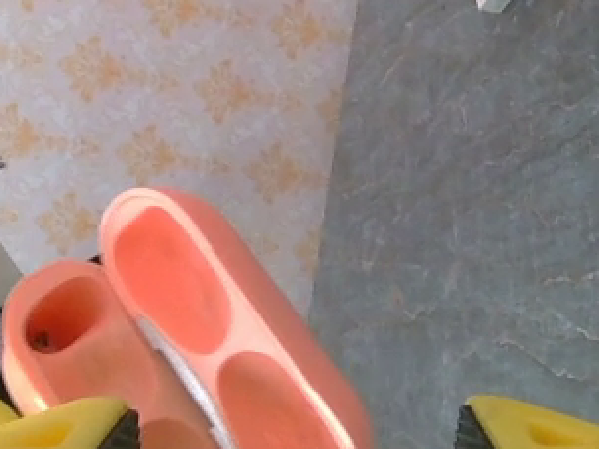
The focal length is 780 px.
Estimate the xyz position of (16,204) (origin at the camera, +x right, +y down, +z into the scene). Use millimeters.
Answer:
(-255, -19, 697)

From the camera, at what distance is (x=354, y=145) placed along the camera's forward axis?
2.105ft

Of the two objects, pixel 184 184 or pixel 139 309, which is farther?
pixel 184 184

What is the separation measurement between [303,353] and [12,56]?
2.077 feet

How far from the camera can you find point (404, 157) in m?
0.549

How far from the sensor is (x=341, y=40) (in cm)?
75.5

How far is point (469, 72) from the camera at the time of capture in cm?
47.1

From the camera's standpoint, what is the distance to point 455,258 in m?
0.468

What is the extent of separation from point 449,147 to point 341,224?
0.609 feet

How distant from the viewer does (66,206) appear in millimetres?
709

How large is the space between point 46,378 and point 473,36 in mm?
400

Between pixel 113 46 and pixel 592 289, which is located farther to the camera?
pixel 113 46

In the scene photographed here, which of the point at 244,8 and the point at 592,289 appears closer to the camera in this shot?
the point at 592,289

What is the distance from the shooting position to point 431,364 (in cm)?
48.4

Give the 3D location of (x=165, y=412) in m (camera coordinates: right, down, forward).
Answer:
(-0.021, 0.029, 0.126)

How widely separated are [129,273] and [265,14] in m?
0.635

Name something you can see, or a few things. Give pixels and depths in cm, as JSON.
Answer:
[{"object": "case", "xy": [188, 404], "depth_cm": 12.8}]

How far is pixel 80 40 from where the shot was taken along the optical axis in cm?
68.6
